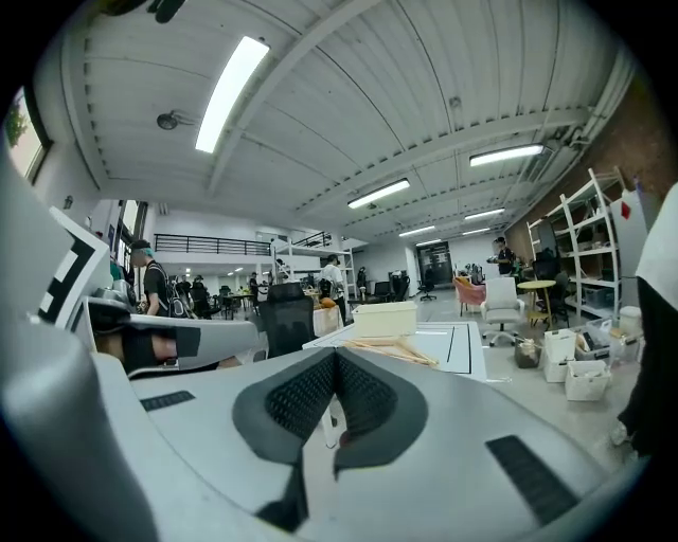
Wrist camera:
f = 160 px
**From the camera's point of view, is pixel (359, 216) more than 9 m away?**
no

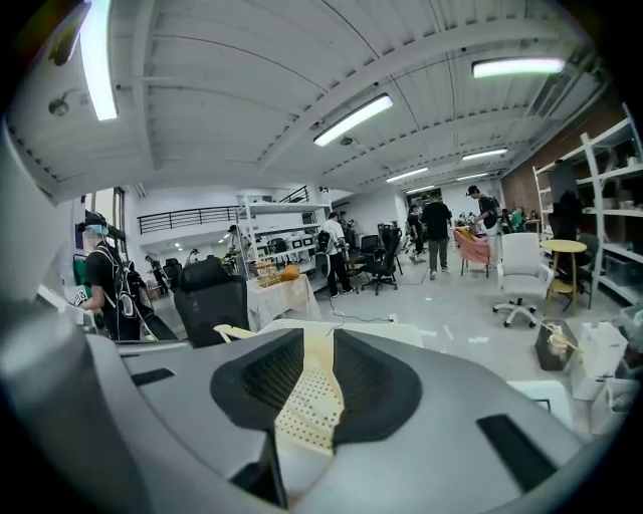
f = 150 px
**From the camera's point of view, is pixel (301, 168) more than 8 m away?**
no

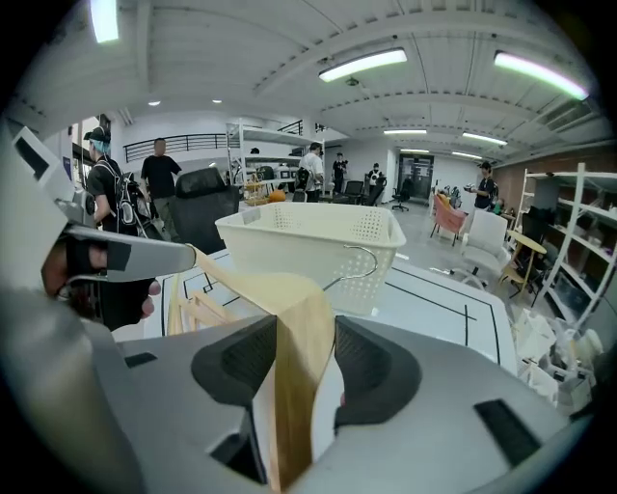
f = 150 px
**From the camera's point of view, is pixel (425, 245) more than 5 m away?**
no

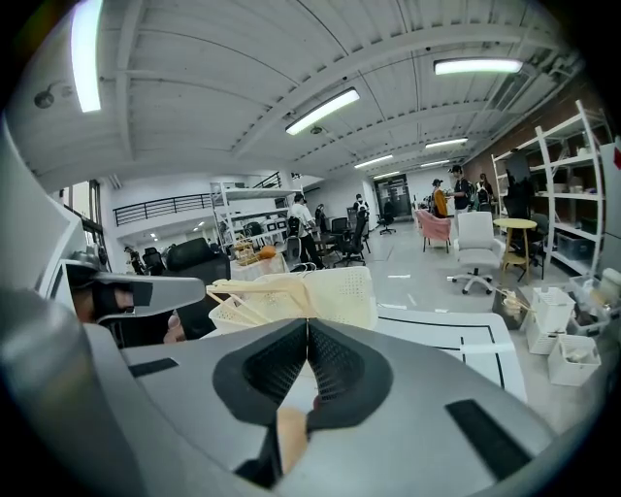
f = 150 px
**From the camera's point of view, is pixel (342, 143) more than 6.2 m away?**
no

